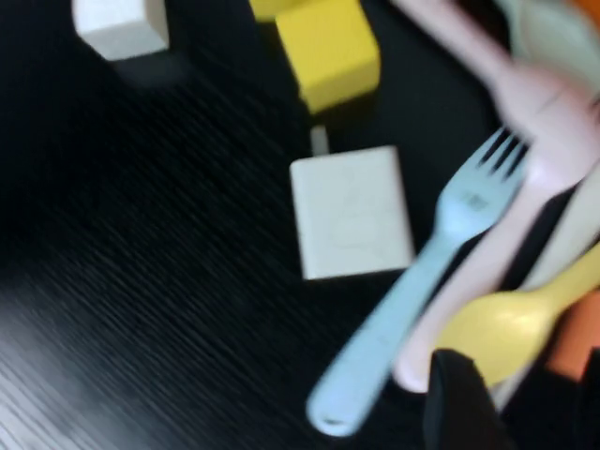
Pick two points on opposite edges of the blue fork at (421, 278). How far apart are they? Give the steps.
Physical size: about 15.8 cm
Opposite edges: (318, 430), (517, 138)
Size in pixels = sqrt((517 - 318)^2 + (430 - 138)^2) = 353 px
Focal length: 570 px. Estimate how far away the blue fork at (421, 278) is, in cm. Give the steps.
Distance = focal length * physical size / size in pixels = 570 * 15.8 / 353 = 25.5 cm
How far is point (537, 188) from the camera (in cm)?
25.1
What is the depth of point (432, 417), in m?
0.098
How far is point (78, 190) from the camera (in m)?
0.285
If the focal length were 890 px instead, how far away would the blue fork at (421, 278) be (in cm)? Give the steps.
Distance = focal length * physical size / size in pixels = 890 * 15.8 / 353 = 39.8 cm
